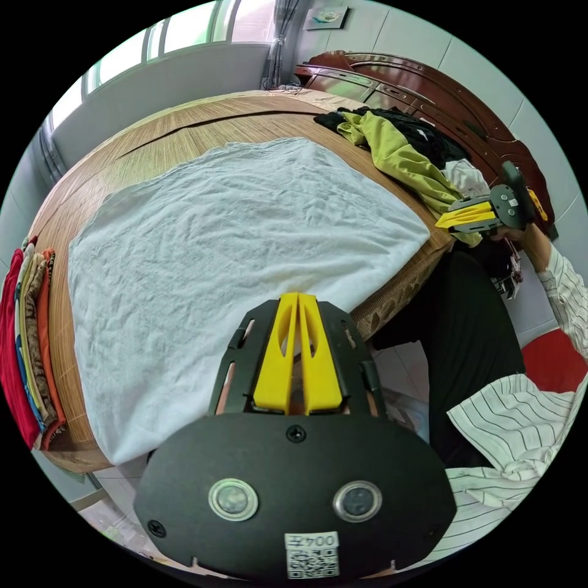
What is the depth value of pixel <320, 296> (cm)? 23.1 cm
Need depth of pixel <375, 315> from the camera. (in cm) 28.3 cm
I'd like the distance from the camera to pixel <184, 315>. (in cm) 20.1 cm
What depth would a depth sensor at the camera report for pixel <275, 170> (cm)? 32.3 cm
